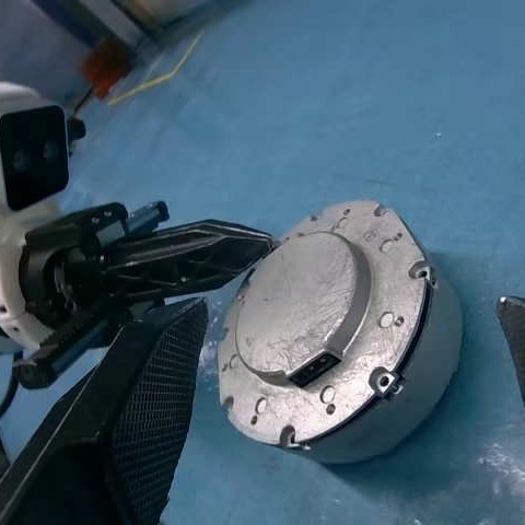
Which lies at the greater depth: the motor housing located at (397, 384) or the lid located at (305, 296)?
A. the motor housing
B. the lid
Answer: B
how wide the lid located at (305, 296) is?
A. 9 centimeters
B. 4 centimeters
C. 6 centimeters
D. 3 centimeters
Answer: A
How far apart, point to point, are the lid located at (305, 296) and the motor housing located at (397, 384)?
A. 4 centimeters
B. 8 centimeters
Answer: A
